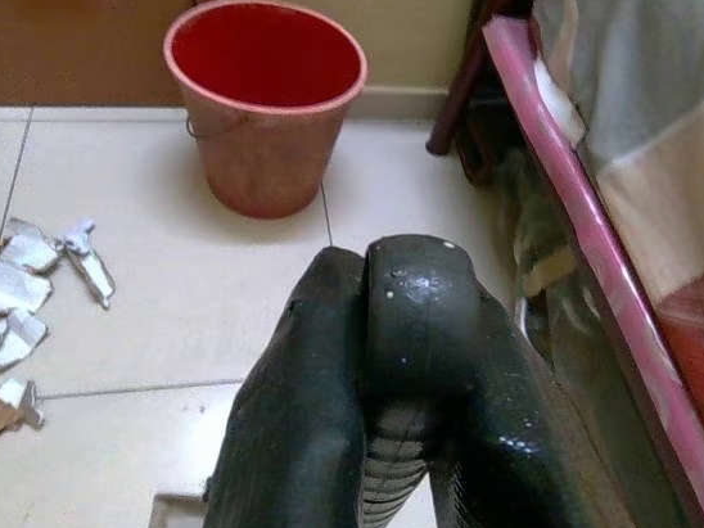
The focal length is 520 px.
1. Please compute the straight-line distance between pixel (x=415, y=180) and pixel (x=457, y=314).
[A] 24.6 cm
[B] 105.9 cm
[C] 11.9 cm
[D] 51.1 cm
B
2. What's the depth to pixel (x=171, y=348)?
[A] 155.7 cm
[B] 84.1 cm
B
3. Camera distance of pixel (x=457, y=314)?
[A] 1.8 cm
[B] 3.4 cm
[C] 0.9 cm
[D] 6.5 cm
D
